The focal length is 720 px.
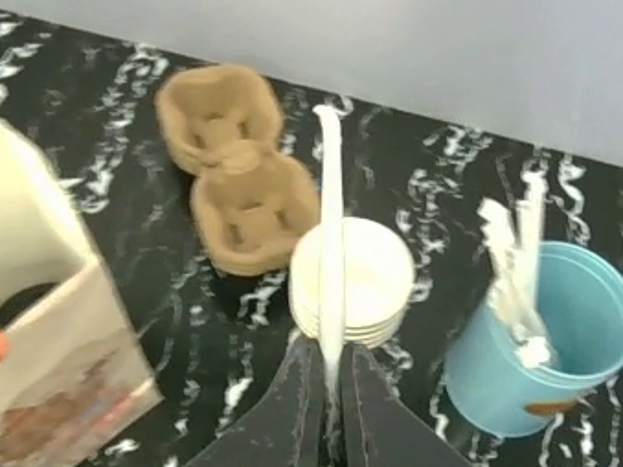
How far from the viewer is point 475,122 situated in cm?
76.7

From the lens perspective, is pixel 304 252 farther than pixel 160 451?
No

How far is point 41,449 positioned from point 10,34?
50.0cm

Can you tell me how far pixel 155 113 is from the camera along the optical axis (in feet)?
2.49

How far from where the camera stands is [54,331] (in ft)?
1.27

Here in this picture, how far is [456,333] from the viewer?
2.146 feet

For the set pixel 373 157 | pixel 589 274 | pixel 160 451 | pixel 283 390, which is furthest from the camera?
pixel 373 157

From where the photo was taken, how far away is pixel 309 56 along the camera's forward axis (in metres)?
0.75

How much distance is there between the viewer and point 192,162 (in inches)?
25.90

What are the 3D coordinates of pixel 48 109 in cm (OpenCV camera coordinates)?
(-27.0, -12.7, 75.4)

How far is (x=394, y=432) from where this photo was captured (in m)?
0.09

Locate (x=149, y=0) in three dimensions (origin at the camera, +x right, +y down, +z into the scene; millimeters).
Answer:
(-164, -236, 745)

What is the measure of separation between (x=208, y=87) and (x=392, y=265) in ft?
0.94

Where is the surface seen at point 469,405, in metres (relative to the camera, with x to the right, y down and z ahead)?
(0.133, 0.144, 0.593)

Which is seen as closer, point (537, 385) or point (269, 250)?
point (537, 385)

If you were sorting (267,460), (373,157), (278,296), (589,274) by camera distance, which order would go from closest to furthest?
(267,460), (589,274), (278,296), (373,157)

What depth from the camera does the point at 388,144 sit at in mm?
756

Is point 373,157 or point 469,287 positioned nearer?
point 469,287

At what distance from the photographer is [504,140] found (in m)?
0.77

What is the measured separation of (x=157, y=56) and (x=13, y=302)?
0.38m

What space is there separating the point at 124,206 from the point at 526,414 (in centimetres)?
41.4

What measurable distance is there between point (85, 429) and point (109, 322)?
0.455 ft

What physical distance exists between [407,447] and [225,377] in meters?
0.55
